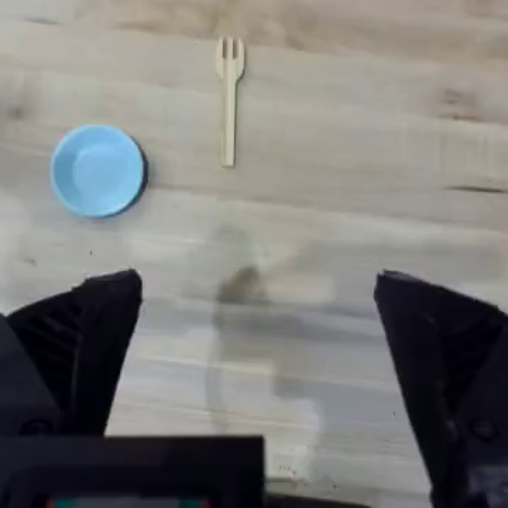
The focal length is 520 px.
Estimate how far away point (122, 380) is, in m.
0.439
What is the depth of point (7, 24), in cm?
45.2
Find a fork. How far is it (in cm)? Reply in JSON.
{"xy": [229, 54], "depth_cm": 44.3}
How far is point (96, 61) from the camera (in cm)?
44.9
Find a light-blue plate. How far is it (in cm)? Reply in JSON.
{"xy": [98, 157], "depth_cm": 43.9}
